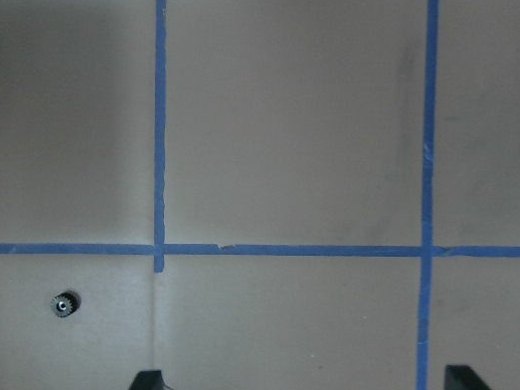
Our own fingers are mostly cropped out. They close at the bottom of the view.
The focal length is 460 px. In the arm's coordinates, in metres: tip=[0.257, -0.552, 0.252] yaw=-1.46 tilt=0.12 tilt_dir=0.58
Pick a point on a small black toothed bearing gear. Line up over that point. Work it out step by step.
Small black toothed bearing gear: at (64, 303)
Going straight down, the gripper lands at: (296, 278)
Offset right in the image ~ -0.218 m
Offset up in the image ~ -0.022 m
Image right, in the arm's axes = (cos(yaw), sin(yaw)) = (cos(-1.46), sin(-1.46)) = (0.111, -0.994)
Image up, in the arm's axes = (-sin(yaw), cos(yaw)) = (0.994, 0.111)
Move = offset right * image right + offset up * image up = -0.218 * (0.111, -0.994) + (-0.022) * (0.994, 0.111) = (-0.046, 0.214) m
New position = tip + move = (0.257, -0.552) + (-0.046, 0.214) = (0.211, -0.338) m
Distance to move = sqrt((-0.046)**2 + 0.214**2) = 0.219 m
Lined up already (within 0.02 m)? 0.219 >= 0.02, so no
